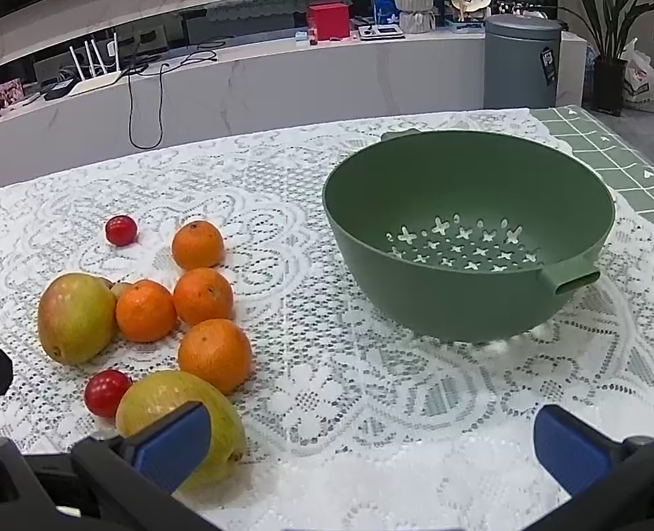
Prompt: Report the depth value at pixel <414, 36>. I need it in meters. No need to be exact. Use a full sentence.
Response: The camera sees pixel <414, 36> at a depth of 1.6 metres.

Prompt: When you look at this photo, can you tell me which of the two, pixel <177, 46> or pixel <476, 297>, is positioned farther away from the camera that took it? Use a full sentence.
Response: Between pixel <177, 46> and pixel <476, 297>, the greater distance from the camera belongs to pixel <177, 46>.

Prompt: What's the range from the camera to pixel <151, 43> (meters)? No need to be exact. Use a full sentence.
Response: The estimated depth of pixel <151, 43> from the camera is 1.7 metres.

Prompt: Estimate depth: pixel <475, 17>. I need it in meters. No need to be exact. Use a full sentence.
Response: From the lens, pixel <475, 17> is about 1.6 metres away.

Prompt: If I'm looking through this camera, how far away is pixel <335, 258> (meters)? No need to be exact. Use a full sentence.
Response: Pixel <335, 258> lies at roughly 0.4 metres from the camera.

Prompt: I'd like the distance from the camera to pixel <565, 241>. I need it in meters. No need to be exact. Use a full sentence.
Response: Looking through the camera, pixel <565, 241> is about 0.4 metres away.

